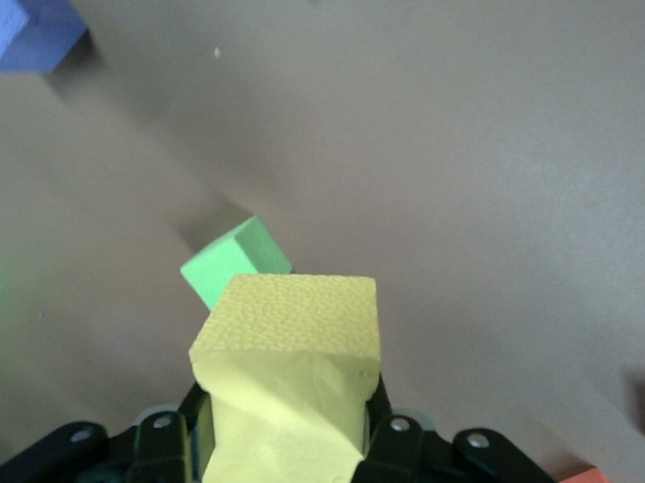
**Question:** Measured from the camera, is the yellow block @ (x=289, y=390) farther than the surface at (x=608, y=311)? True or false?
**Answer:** False

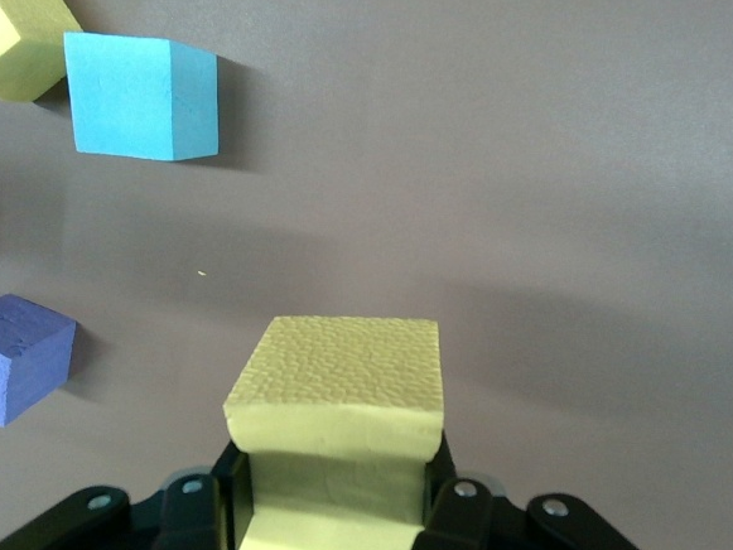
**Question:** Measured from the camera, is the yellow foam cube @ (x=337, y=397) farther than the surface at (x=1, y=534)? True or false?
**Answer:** False

